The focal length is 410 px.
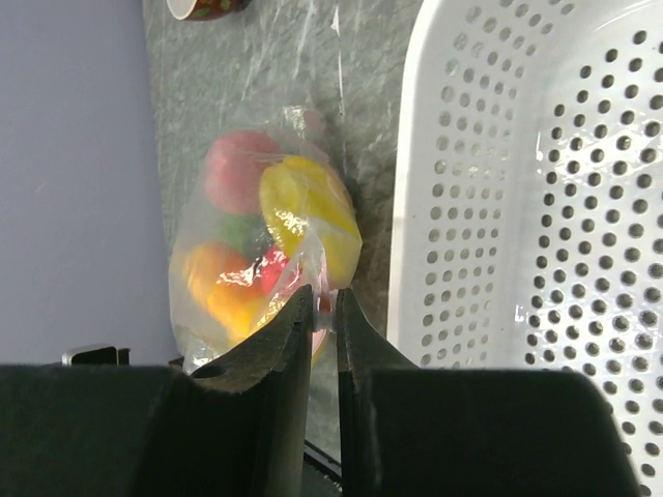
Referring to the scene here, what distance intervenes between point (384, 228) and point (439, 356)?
126 millimetres

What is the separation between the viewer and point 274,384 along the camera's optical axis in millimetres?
68

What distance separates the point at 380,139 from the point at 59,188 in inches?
23.70

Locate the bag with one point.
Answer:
(264, 238)

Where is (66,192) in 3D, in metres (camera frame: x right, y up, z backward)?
(-0.454, 0.090, -0.671)

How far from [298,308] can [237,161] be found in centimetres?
24.0

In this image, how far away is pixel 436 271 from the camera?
0.216 metres

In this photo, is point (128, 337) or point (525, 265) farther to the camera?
point (128, 337)

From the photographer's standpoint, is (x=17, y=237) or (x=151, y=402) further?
(x=17, y=237)

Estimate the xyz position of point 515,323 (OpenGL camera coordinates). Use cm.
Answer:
(10.7, -4.7, -24.7)

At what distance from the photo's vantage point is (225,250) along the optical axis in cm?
36.4

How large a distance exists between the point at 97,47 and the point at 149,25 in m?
0.102

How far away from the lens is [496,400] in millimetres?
32

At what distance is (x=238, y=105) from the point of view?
0.482 metres

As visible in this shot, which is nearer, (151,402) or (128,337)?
(151,402)

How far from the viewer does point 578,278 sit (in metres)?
0.218

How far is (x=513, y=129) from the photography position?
0.740 ft

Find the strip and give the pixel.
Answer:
[323, 309]

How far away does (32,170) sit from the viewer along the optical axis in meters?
0.641
